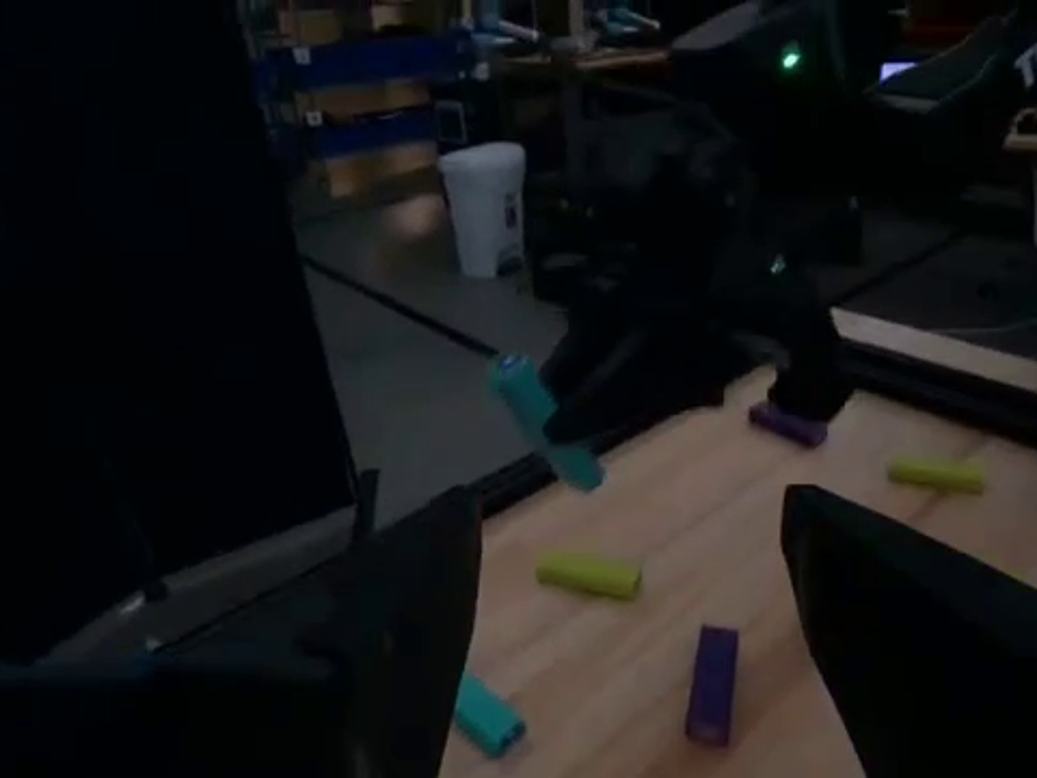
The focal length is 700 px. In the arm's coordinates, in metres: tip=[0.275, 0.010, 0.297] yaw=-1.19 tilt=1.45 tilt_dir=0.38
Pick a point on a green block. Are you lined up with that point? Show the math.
Green block: at (590, 573)
Spot straight below the gripper: below the picture
Gap right in the picture ≈ 0.004 m
Gap up in the picture ≈ 0.312 m
Picture right, in the arm's axes = (cos(yaw), sin(yaw)) = (cos(-1.19), sin(-1.19)) = (0.372, -0.928)
Picture up, in the arm's axes = (-sin(yaw), cos(yaw)) = (0.928, 0.372)
Move = gap right * picture right + gap up * picture up = 0.004 * (0.372, -0.928) + 0.312 * (0.928, 0.372) = (0.291, 0.112) m
New position = tip + move = (0.275, 0.010) + (0.291, 0.112) = (0.566, 0.122) m
Length of the move = sqrt(0.291^2 + 0.112^2) = 0.312 m
Lined up (within 0.02 m)? 0.312 >= 0.02, so no
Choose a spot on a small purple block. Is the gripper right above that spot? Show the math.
Small purple block: at (720, 640)
Spot straight below the gripper: below the picture
Gap right in the picture ≈ 0.088 m
Gap up in the picture ≈ 0.243 m
Picture right, in the arm's axes = (cos(yaw), sin(yaw)) = (cos(-1.19), sin(-1.19)) = (0.372, -0.928)
Picture up, in the arm's axes = (-sin(yaw), cos(yaw)) = (0.928, 0.372)
Move = gap right * picture right + gap up * picture up = 0.088 * (0.372, -0.928) + 0.243 * (0.928, 0.372) = (0.258, 0.009) m
New position = tip + move = (0.275, 0.010) + (0.258, 0.009) = (0.533, 0.019) m
Length of the move = sqrt(0.258^2 + 0.009^2) = 0.258 m
Lined up (within 0.02 m)? 0.258 >= 0.02, so no
